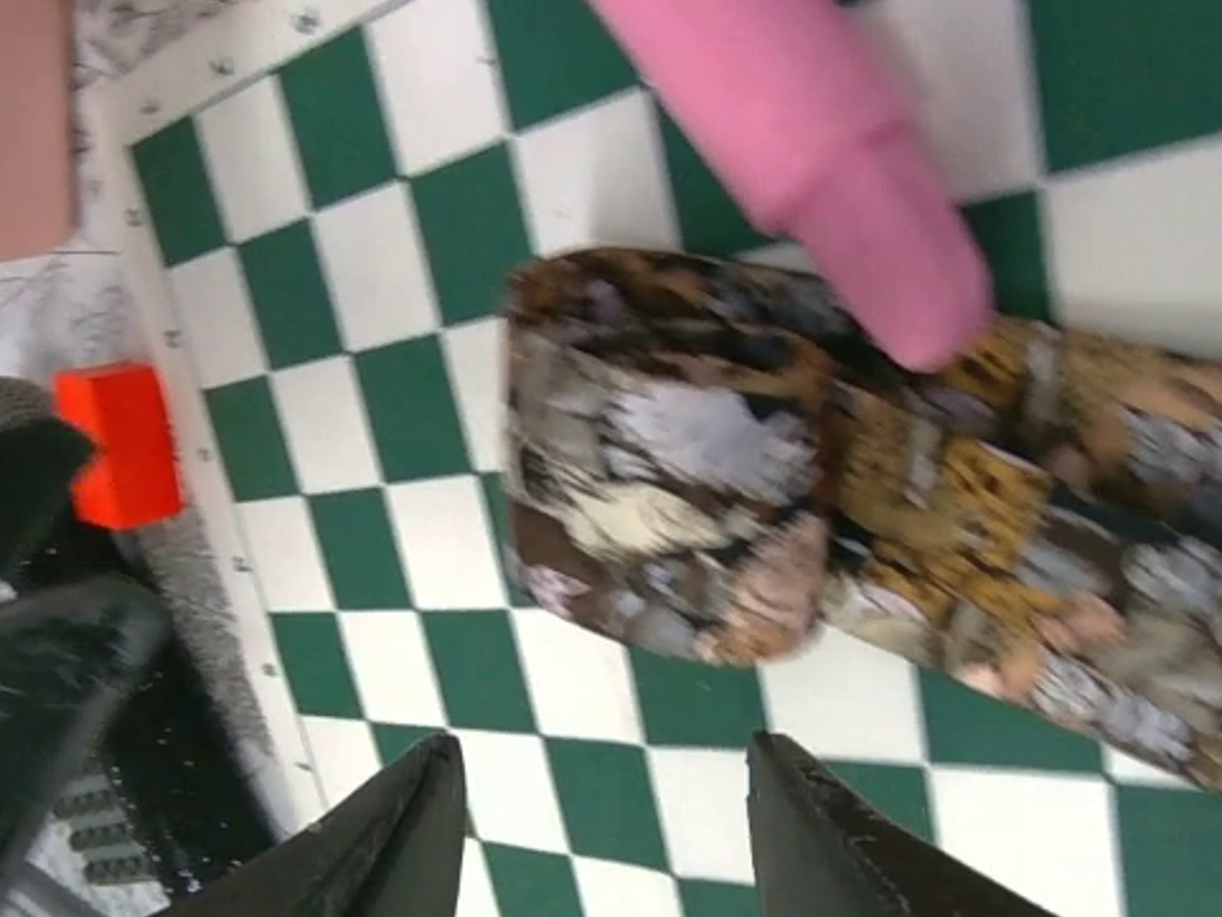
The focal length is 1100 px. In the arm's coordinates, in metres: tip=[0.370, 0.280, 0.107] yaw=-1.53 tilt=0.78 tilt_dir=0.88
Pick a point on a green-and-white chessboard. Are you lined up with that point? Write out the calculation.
Green-and-white chessboard: pixel (1202, 146)
Spot straight below the gripper: (884, 567)
Offset right in the picture ≈ 0.043 m
Offset up in the picture ≈ 0.076 m
Picture right, in the arm's axes = (cos(yaw), sin(yaw)) = (cos(-1.53), sin(-1.53)) = (0.041, -0.999)
Picture up, in the arm's axes = (-sin(yaw), cos(yaw)) = (0.999, 0.041)
Move = offset right · picture right + offset up · picture up = 0.043 · (0.041, -0.999) + 0.076 · (0.999, 0.041) = (0.078, -0.040) m
New position = tip + move = (0.370, 0.280) + (0.078, -0.040) = (0.448, 0.240) m
Length of the move = √(0.078² + (-0.040)²) = 0.088 m
Lined up (within 0.02 m)? 0.088 ≥ 0.02, so no
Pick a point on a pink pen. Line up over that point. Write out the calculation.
Pink pen: pixel (760, 69)
Spot straight below the gripper: (884, 567)
Offset right in the picture ≈ -0.019 m
Offset up in the picture ≈ 0.088 m
Picture right, in the arm's axes = (cos(yaw), sin(yaw)) = (cos(-1.53), sin(-1.53)) = (0.041, -0.999)
Picture up, in the arm's axes = (-sin(yaw), cos(yaw)) = (0.999, 0.041)
Move = offset right · picture right + offset up · picture up = -0.019 · (0.041, -0.999) + 0.088 · (0.999, 0.041) = (0.087, 0.023) m
New position = tip + move = (0.370, 0.280) + (0.087, 0.023) = (0.457, 0.303) m
Length of the move = √(0.087² + 0.023²) = 0.090 m
Lined up before the move (within 0.02 m)? 0.090 ≥ 0.02, so no
